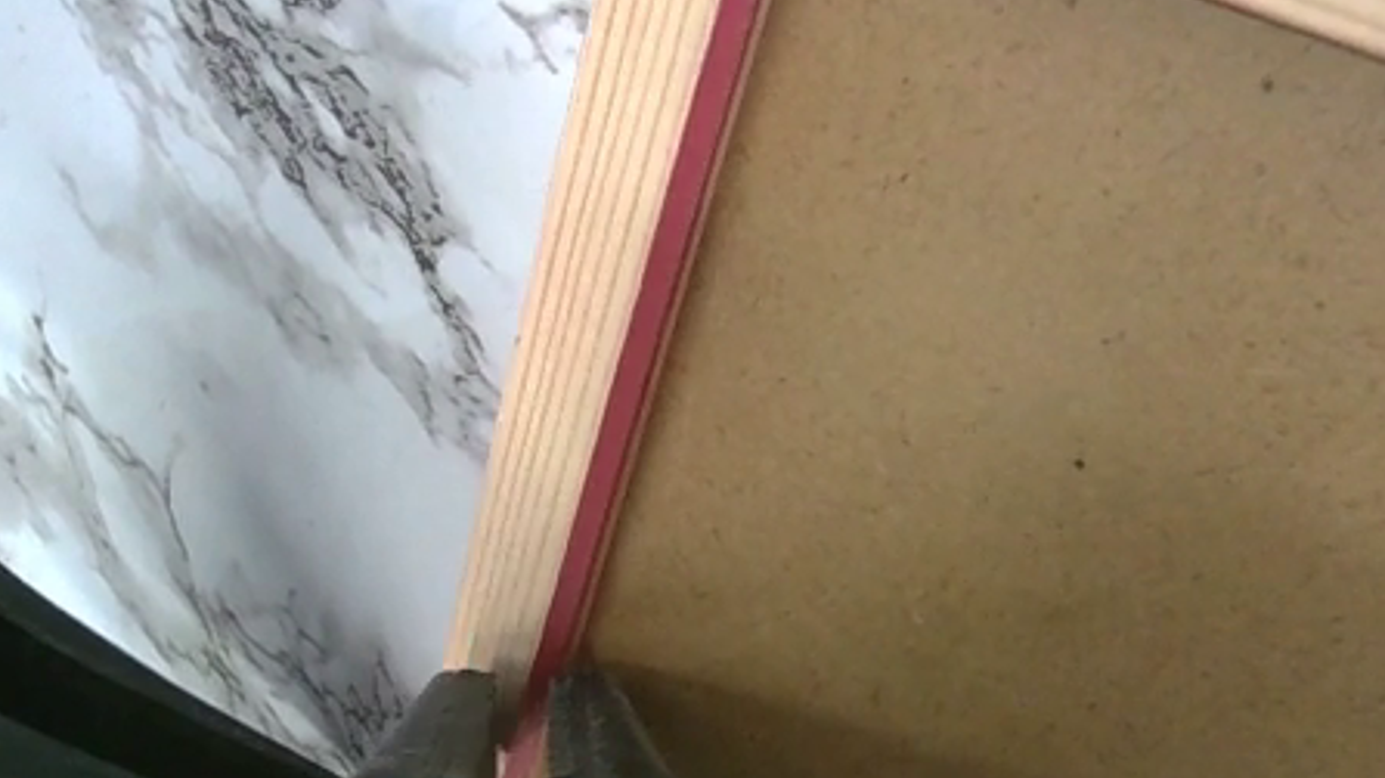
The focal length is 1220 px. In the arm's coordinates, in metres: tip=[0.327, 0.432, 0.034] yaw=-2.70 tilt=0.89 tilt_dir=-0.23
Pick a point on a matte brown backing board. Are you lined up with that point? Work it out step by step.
Matte brown backing board: pixel (1086, 550)
Where the gripper would land, going straight down: (573, 677)
Error right in the picture ≈ 0.060 m
Error up in the picture ≈ 0.034 m
Picture right, in the arm's axes = (cos(yaw), sin(yaw)) = (cos(-2.70), sin(-2.70)) = (-0.904, -0.427)
Picture up, in the arm's axes = (-sin(yaw), cos(yaw)) = (0.427, -0.904)
Move = error right * picture right + error up * picture up = 0.060 * (-0.904, -0.427) + 0.034 * (0.427, -0.904) = (-0.040, -0.056) m
Target = tip + move = (0.327, 0.432) + (-0.040, -0.056) = (0.287, 0.376) m
Length of the move = sqrt((-0.040)^2 + (-0.056)^2) = 0.069 m
Lined up (within 0.02 m)? 0.069 >= 0.02, so no
